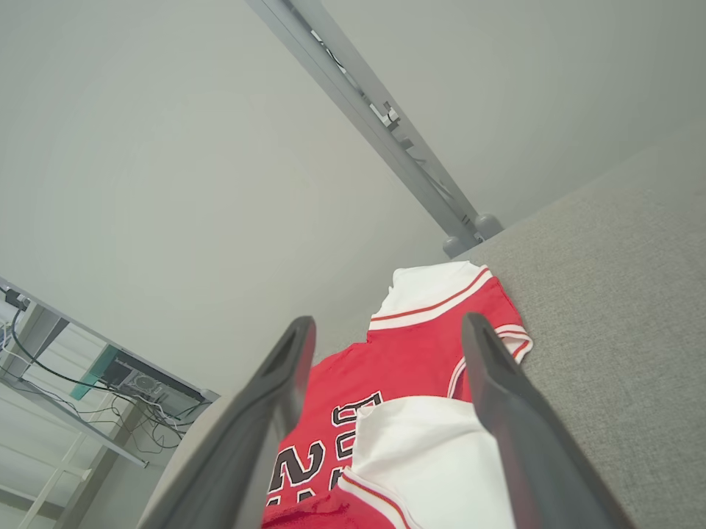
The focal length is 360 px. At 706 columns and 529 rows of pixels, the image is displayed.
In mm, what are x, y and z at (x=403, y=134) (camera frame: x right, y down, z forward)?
(82, -210, 601)

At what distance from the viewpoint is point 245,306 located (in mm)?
890

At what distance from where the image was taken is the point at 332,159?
25.25 inches

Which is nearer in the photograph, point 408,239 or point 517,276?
point 517,276

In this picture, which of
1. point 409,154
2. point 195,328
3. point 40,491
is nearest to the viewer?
point 409,154

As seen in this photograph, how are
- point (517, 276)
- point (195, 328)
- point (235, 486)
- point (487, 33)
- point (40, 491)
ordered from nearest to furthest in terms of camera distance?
point (235, 486), point (517, 276), point (487, 33), point (195, 328), point (40, 491)

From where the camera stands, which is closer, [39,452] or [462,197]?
[462,197]

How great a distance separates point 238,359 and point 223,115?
0.652 metres

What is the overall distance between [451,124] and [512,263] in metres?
0.324

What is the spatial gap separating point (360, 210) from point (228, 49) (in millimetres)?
315

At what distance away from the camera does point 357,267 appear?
0.770m

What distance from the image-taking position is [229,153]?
26.14 inches

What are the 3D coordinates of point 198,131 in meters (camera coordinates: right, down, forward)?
(-0.258, -0.222, 0.648)

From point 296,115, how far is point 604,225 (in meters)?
0.483

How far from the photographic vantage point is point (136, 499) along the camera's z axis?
1433mm

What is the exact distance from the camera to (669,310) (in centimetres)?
19.5

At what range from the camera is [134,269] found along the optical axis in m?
0.838

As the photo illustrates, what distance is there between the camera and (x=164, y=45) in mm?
577

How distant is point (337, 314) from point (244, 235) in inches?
10.58

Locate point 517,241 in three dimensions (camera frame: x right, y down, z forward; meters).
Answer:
(0.166, -0.024, 0.359)

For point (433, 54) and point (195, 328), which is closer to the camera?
point (433, 54)

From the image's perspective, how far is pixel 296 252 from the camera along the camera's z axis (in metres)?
0.769

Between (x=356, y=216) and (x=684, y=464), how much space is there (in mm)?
604
